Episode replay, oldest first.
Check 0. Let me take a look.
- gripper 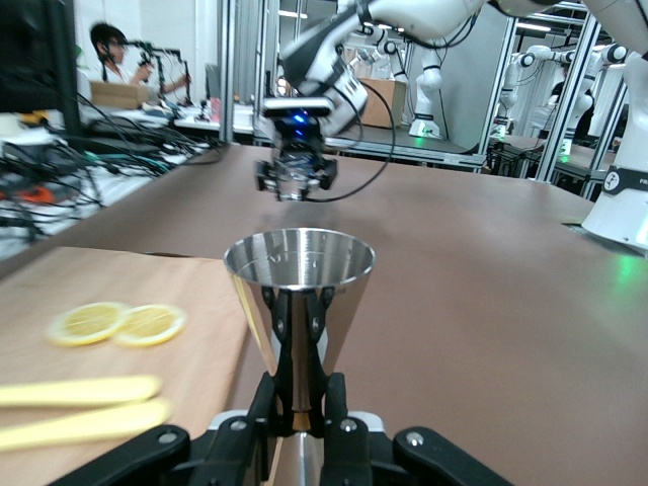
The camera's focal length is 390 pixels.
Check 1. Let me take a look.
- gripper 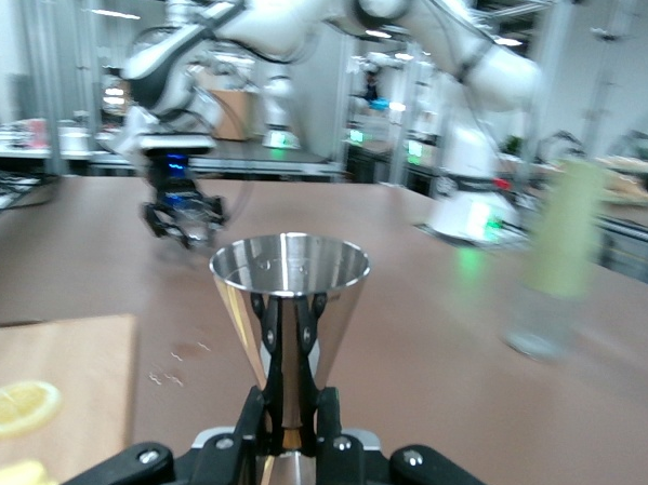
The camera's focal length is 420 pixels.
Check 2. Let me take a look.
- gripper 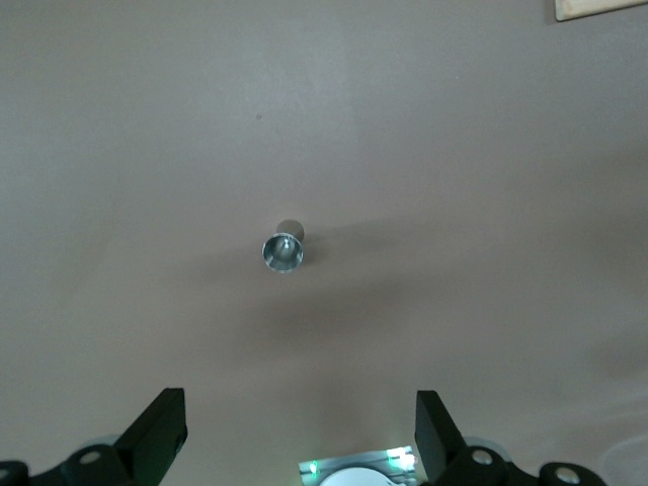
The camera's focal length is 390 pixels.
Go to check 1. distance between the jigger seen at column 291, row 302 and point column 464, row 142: 903 mm.
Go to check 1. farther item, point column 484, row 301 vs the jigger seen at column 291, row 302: Point column 484, row 301.
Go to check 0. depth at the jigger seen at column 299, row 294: 107 mm.
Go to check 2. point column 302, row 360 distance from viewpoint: 631 mm.
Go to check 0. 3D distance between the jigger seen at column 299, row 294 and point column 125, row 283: 354 mm.
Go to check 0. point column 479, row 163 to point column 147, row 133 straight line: 1594 mm.
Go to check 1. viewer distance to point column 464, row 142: 920 mm.
